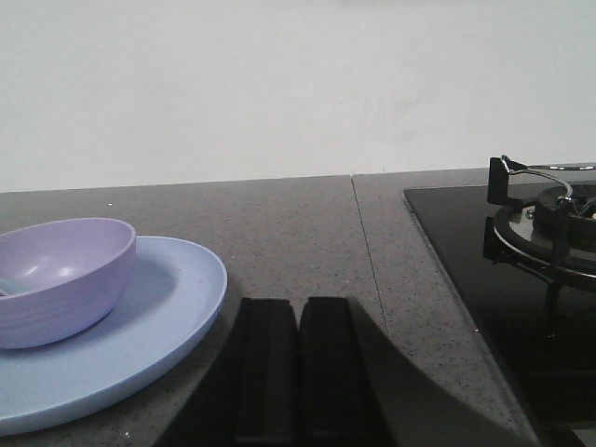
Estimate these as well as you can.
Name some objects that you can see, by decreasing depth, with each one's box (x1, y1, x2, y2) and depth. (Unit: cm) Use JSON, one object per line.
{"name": "purple bowl", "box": [0, 218, 136, 348], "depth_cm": 37.8}
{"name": "light blue plate", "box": [0, 237, 227, 436], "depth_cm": 37.0}

